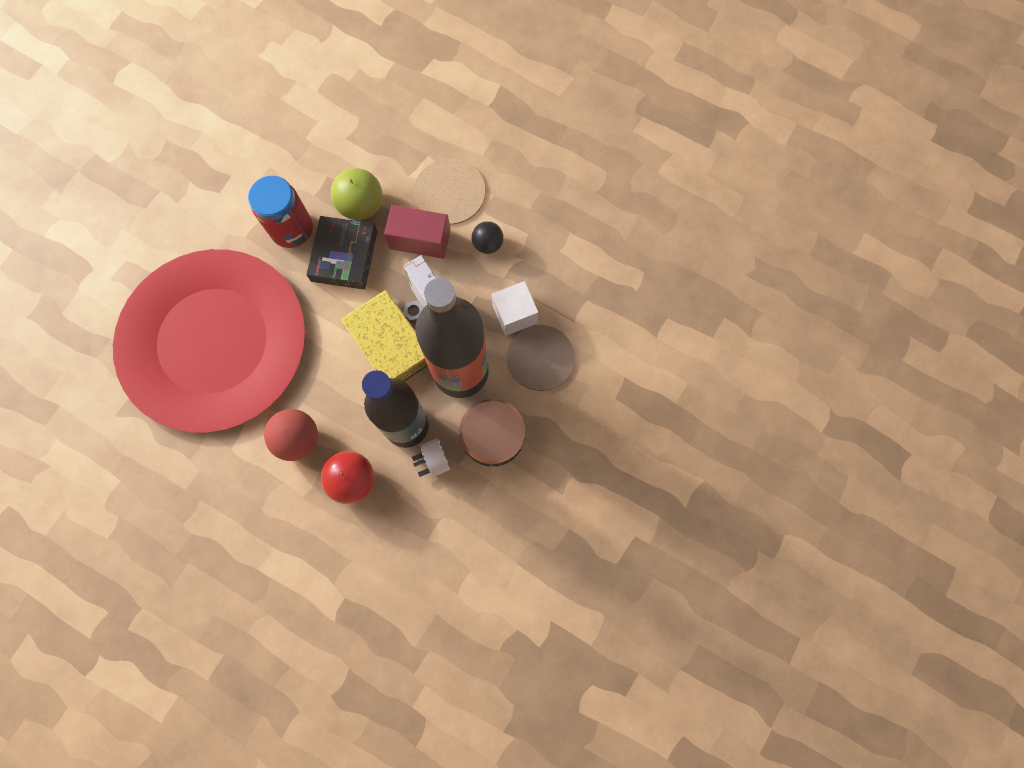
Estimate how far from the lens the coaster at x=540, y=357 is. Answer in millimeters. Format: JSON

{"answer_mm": 1059}

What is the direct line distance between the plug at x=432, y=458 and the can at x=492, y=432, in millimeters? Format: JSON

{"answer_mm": 83}

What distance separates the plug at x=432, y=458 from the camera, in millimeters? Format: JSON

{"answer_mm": 988}

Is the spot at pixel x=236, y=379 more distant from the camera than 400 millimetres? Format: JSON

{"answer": true}

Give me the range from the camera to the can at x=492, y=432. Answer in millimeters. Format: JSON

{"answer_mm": 1003}

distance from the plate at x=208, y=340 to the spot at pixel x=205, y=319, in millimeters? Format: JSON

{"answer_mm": 31}

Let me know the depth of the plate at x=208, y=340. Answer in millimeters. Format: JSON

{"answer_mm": 1067}

